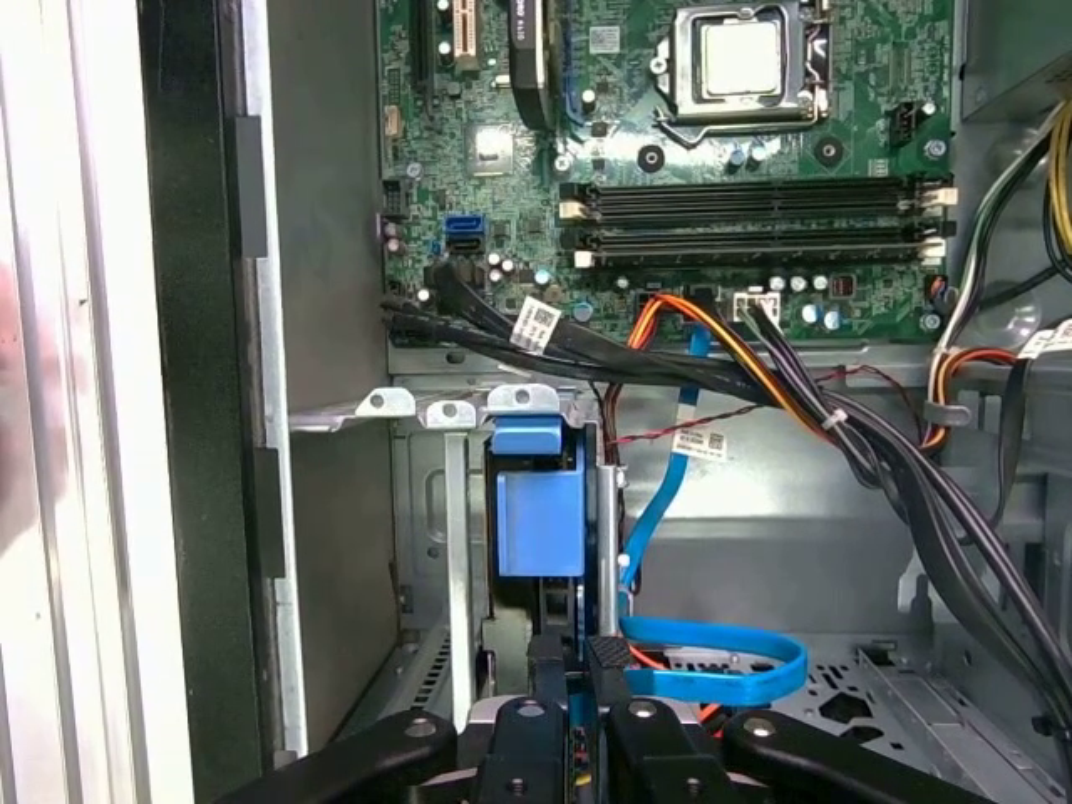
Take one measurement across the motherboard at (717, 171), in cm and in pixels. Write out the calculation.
Actual size ≈ 24.5 cm
Opposite edges: (384, 171), (948, 171)
Size in pixels = 948 - 384 = 564 px
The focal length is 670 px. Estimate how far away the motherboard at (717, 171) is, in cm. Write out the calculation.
Depth = focal length × actual size / size in pixels = 670 × 24.5 / 564 = 29.1 cm
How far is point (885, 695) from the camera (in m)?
0.279
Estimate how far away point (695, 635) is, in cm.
18.8
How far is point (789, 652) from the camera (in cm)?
18.4
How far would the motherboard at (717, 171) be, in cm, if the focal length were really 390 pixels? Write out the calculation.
Depth = focal length × actual size / size in pixels = 390 × 24.5 / 564 = 16.9 cm
